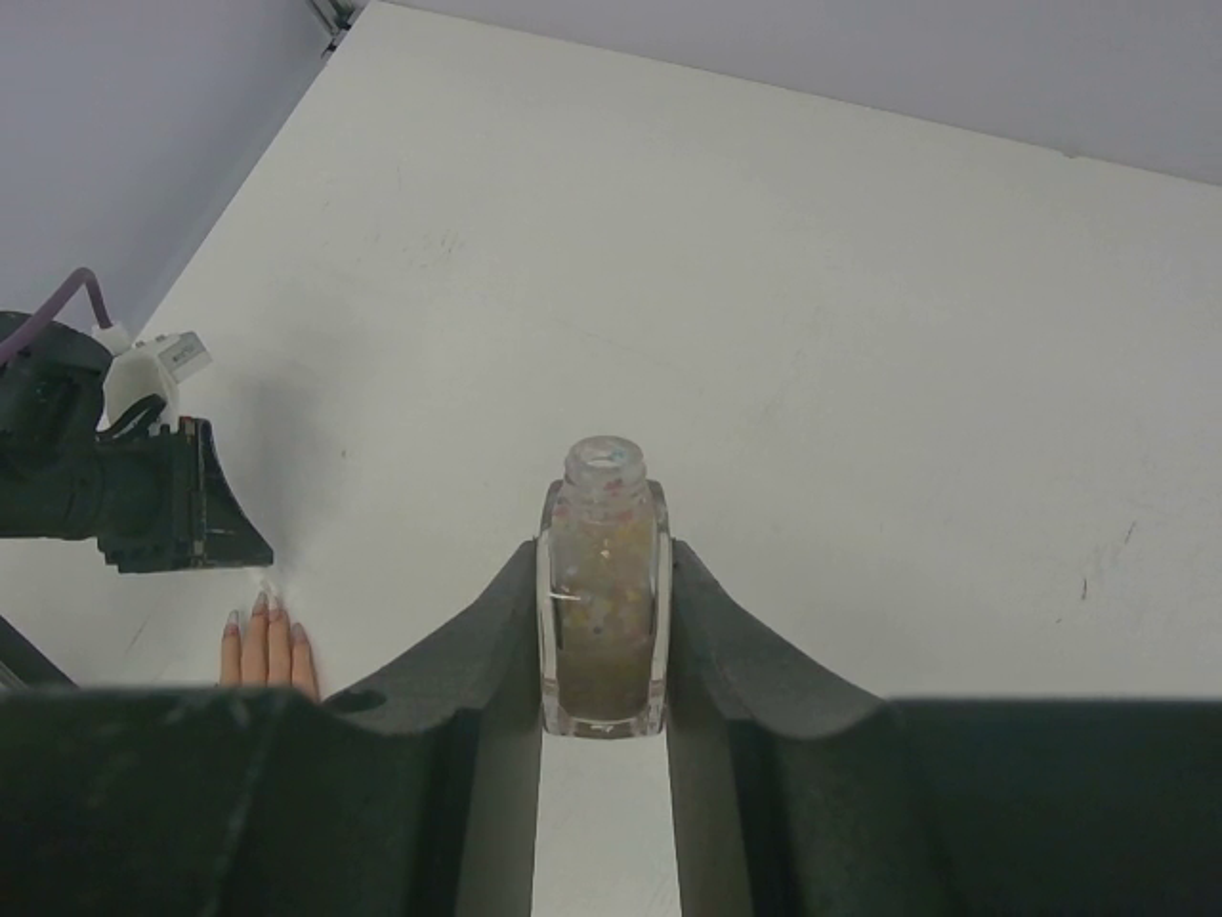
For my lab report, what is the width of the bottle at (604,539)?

about 2.0 centimeters

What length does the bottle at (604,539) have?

about 4.8 centimeters

